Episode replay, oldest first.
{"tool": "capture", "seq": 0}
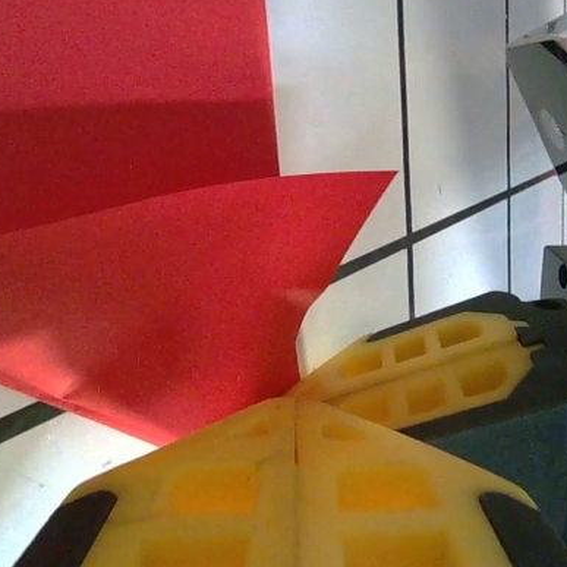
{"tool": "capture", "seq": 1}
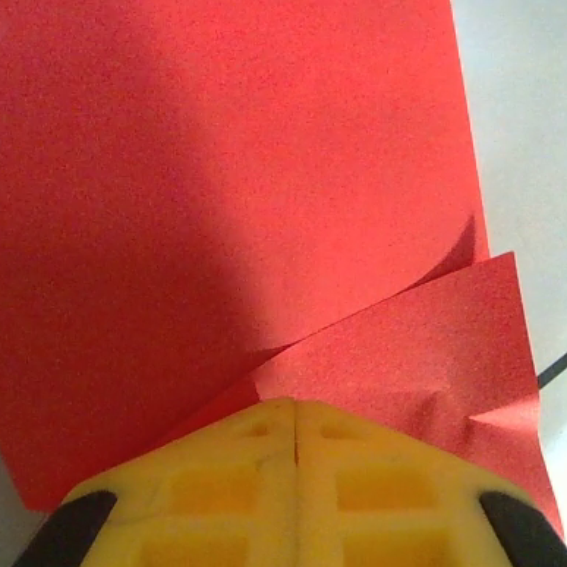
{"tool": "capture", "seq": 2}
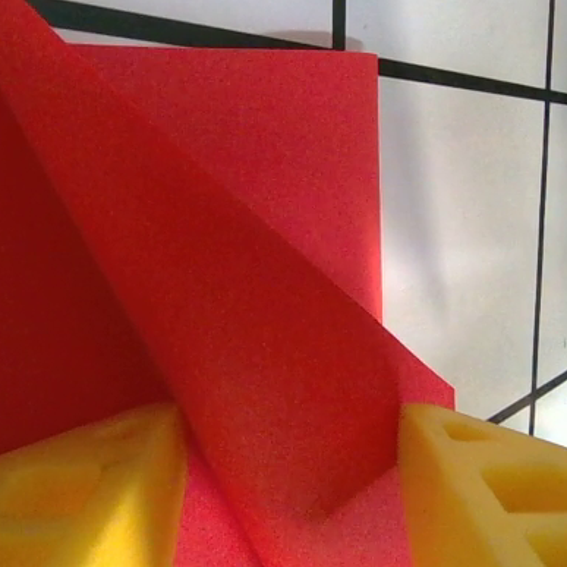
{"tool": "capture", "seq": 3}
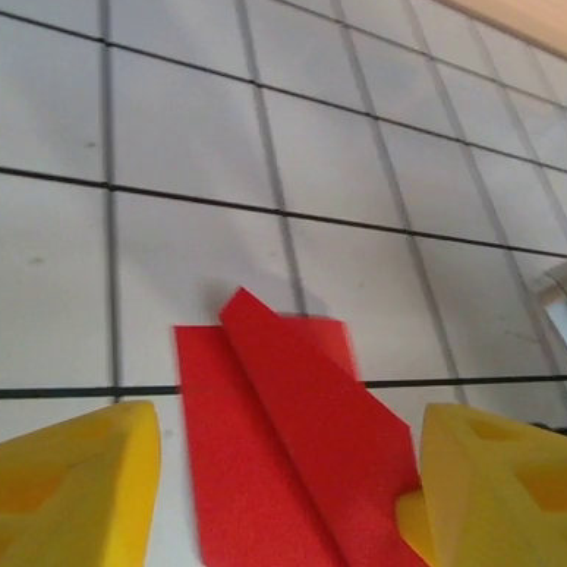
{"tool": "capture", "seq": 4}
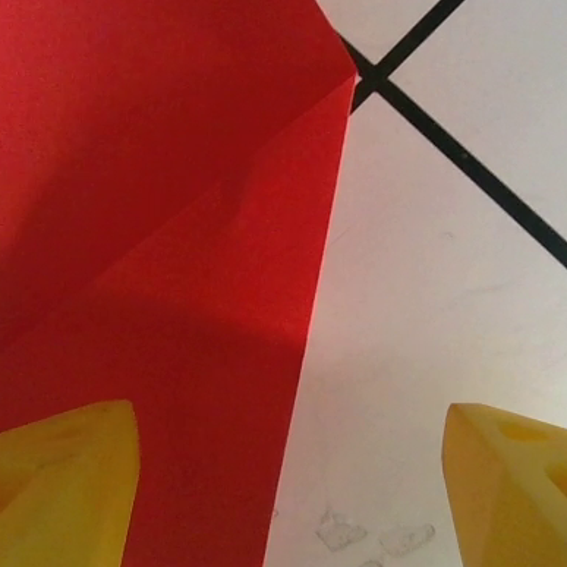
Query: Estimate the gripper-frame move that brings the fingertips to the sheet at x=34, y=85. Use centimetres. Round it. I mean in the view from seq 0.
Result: I'd say 4 cm left, 5 cm up and 2 cm forward.
